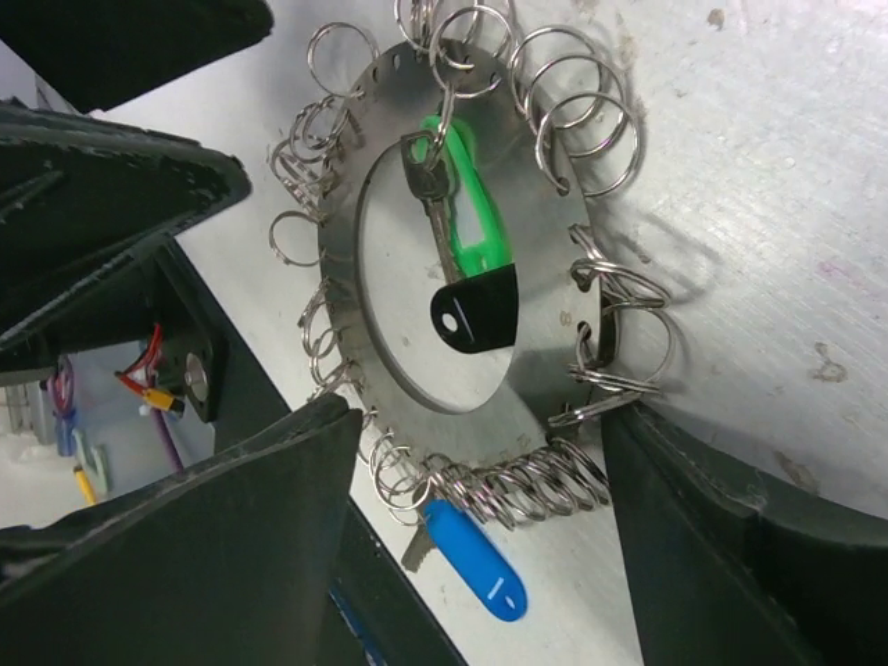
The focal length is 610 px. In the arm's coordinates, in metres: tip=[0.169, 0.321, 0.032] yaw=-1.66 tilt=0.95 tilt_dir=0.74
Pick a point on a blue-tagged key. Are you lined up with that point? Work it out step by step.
Blue-tagged key: pixel (464, 544)
Going straight down, the gripper lands at: (534, 384)
Error right in the image ~ -0.032 m
Error up in the image ~ -0.069 m
Image right, in the arm's axes = (cos(yaw), sin(yaw)) = (cos(-1.66), sin(-1.66)) = (-0.089, -0.996)
Image up, in the arm's axes = (-sin(yaw), cos(yaw)) = (0.996, -0.089)
Move = error right * image right + error up * image up = -0.032 * (-0.089, -0.996) + (-0.069) * (0.996, -0.089) = (-0.066, 0.038) m
Goal = tip + move = (0.169, 0.321) + (-0.066, 0.038) = (0.103, 0.359) m
Distance to move = sqrt((-0.066)**2 + 0.038**2) = 0.076 m
Lined up (within 0.02 m)? 0.076 >= 0.02, so no
